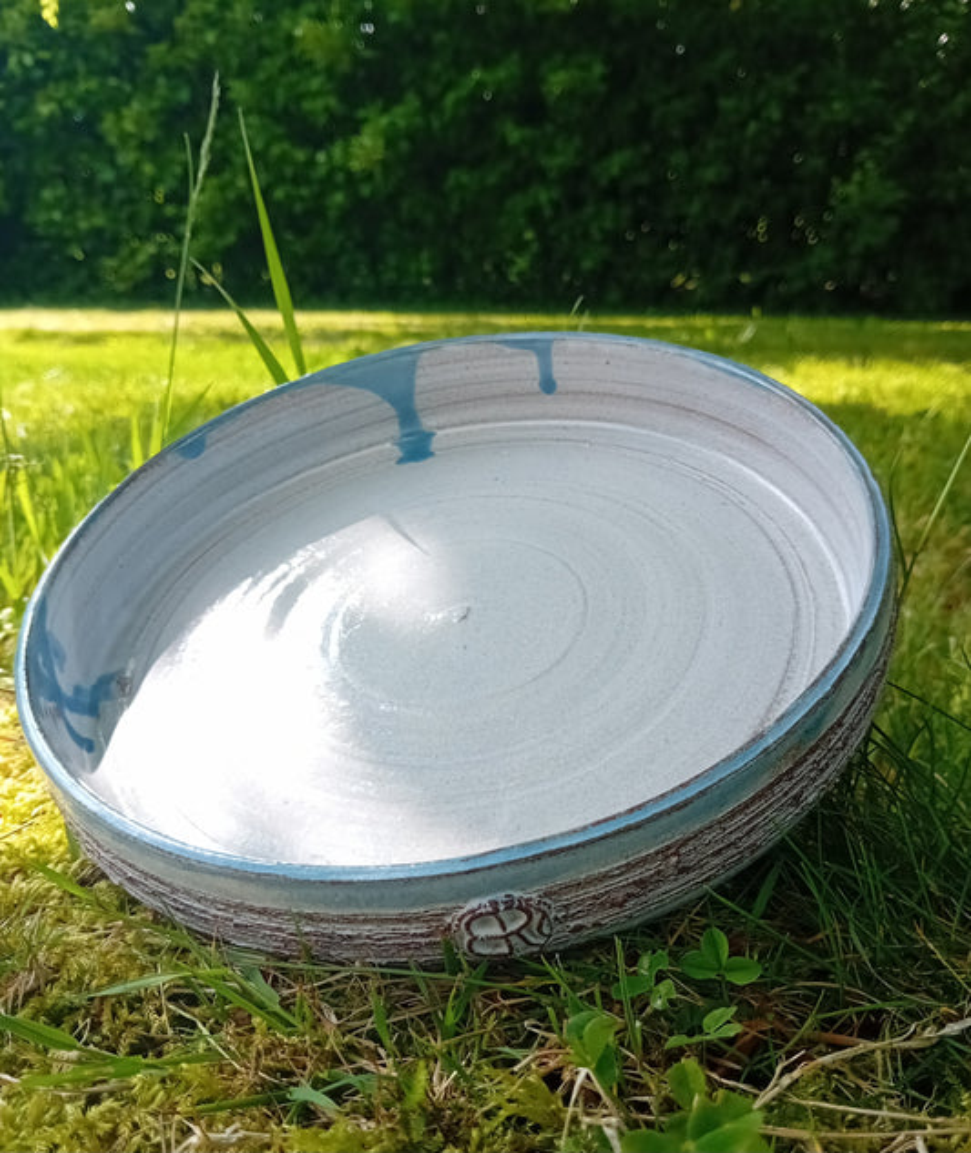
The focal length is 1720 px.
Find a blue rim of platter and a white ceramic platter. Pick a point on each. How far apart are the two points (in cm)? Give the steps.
Blue rim of platter: pixel (518, 849), depth ≈ 41.7 cm
White ceramic platter: pixel (463, 647), depth ≈ 51.9 cm
Offset across the image ≈ 4.7 cm
Depth offset = 51.9 - 41.7 = 10.2 cm
Straight-line distance = √(offset across the image² + depth offset²) = √(4.7² + 10.2²) = 11.2 cm
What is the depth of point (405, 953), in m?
0.441
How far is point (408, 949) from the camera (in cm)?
44.0
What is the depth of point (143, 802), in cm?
50.1
